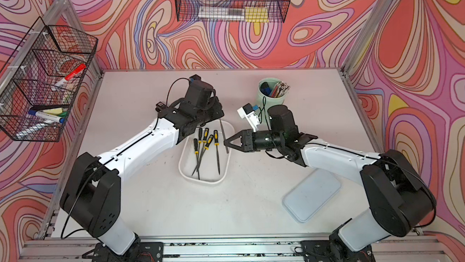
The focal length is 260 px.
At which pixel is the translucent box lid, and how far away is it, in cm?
(317, 186), 85.3 cm
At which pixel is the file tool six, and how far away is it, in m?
(206, 147), 0.967 m
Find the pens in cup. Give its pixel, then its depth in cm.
(279, 89), 92.0 cm
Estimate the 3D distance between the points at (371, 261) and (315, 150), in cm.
41.9
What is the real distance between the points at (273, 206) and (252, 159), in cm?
17.0
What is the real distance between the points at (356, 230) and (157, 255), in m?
0.530
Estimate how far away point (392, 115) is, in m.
0.962
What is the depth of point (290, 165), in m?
0.685
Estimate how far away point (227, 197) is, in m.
0.863
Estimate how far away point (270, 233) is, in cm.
78.8
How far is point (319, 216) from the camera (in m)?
0.821
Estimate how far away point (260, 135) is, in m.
0.764
